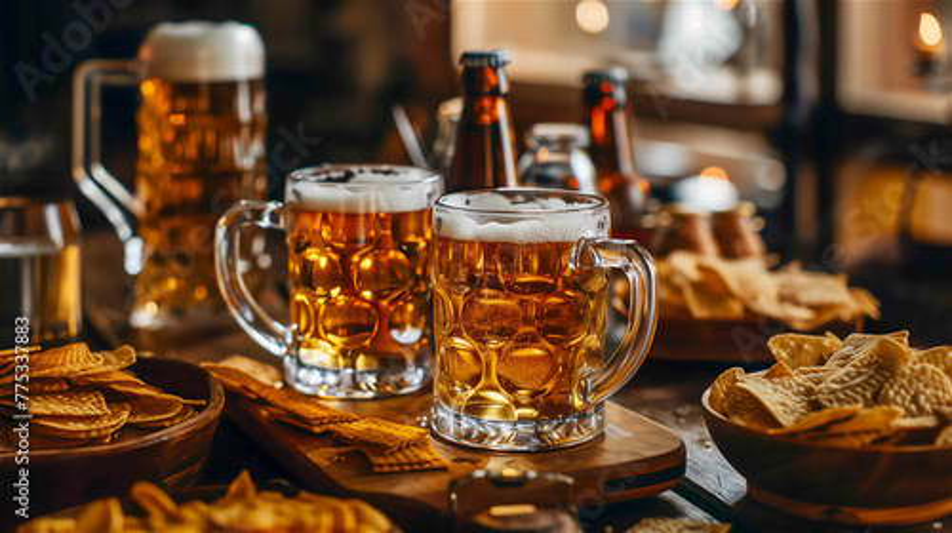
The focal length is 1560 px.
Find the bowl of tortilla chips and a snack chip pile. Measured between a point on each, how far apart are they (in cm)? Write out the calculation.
Bowl of tortilla chips: pixel (745, 305), depth ≈ 98.6 cm
Snack chip pile: pixel (332, 421), depth ≈ 81.5 cm
Difference across the image ≈ 25.2 cm
Depth difference = 98.6 − 81.5 = 17.1 cm
Distance = √(difference across the image² + depth difference²) = √(25.2² + 17.1²) = 30.5 cm
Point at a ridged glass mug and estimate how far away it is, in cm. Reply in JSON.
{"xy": [530, 316], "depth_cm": 79.8}
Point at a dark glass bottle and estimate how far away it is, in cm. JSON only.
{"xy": [614, 151], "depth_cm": 111.1}
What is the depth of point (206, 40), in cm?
109.7
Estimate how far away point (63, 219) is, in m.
1.025
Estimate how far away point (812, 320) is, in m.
0.978
